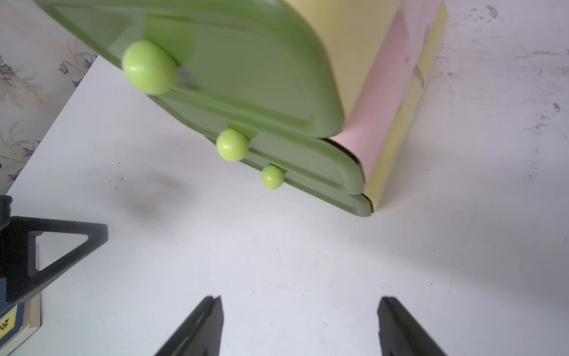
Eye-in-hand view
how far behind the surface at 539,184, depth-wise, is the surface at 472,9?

7.9 centimetres

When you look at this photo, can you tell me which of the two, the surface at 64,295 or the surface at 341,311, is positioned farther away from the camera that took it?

the surface at 64,295

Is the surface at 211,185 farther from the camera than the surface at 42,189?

no

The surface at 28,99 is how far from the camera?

54.5 centimetres

